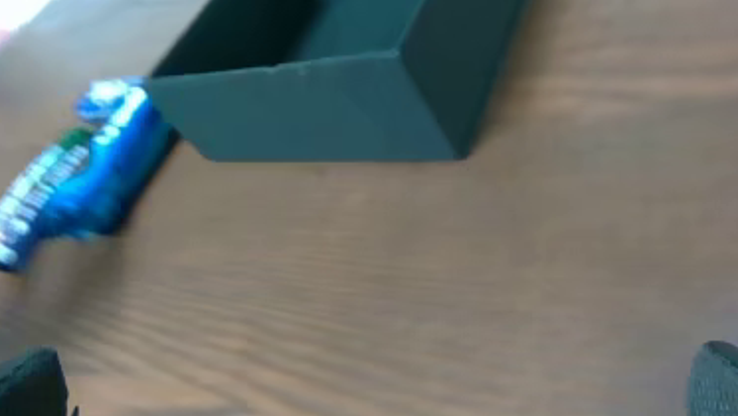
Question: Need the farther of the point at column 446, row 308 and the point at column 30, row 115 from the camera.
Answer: The point at column 30, row 115 is farther.

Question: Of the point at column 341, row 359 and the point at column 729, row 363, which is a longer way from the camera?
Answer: Looks like the point at column 341, row 359.

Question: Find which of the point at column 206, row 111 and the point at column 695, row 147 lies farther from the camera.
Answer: The point at column 206, row 111 lies farther out.

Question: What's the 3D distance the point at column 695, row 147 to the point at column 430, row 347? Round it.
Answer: Around 6 inches.

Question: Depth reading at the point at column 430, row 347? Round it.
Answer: Looks like 11 inches.

